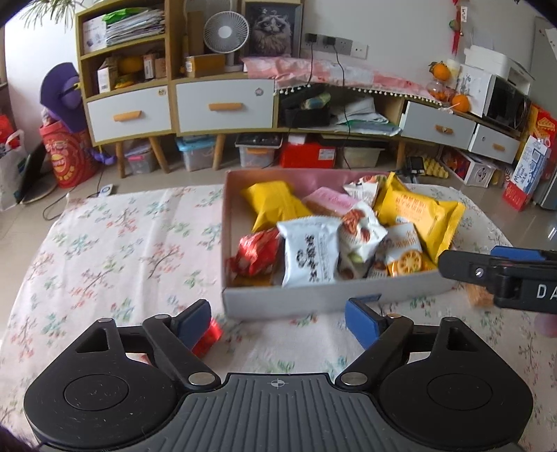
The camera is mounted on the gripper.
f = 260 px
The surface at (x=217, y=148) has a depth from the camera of 40 inches.
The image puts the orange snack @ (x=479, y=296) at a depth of 9 inches.
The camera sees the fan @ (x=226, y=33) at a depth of 30 inches.
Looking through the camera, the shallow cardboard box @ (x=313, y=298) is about 8 inches away.
